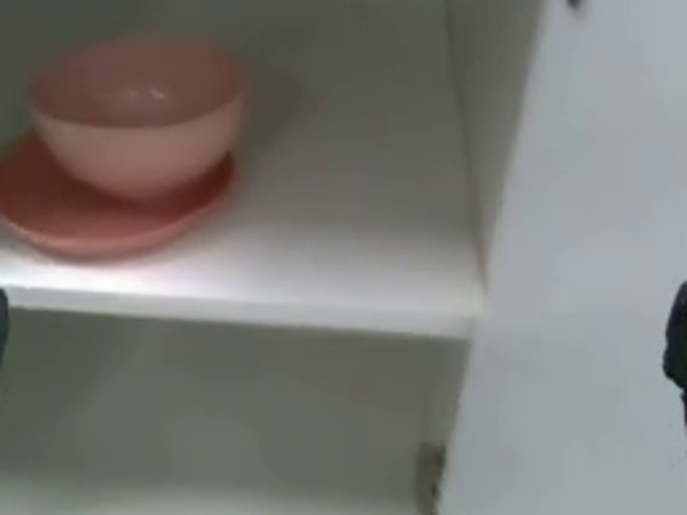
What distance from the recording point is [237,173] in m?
0.586

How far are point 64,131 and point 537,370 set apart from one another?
11.83 inches

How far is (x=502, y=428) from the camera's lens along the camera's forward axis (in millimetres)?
454

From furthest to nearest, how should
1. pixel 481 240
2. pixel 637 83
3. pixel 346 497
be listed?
1. pixel 346 497
2. pixel 481 240
3. pixel 637 83

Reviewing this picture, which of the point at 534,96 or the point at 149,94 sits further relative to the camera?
the point at 149,94

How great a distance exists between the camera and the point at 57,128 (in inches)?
19.99

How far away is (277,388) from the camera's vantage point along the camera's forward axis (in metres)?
0.791

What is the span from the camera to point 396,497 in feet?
2.344

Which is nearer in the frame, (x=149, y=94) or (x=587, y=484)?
(x=587, y=484)

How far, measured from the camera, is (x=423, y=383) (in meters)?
0.791

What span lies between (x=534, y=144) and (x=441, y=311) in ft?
0.432

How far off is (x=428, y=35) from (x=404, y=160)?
0.198m

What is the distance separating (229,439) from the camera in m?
0.753

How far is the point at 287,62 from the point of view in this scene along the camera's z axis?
703 mm

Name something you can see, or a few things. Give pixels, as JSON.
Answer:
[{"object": "bowl", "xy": [133, 112]}]

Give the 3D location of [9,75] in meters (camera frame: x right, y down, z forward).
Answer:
(-0.263, -0.142, 0.678)

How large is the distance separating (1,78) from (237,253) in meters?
0.290

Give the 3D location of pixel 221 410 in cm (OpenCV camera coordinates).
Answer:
(-11.1, 13.9, 77.5)
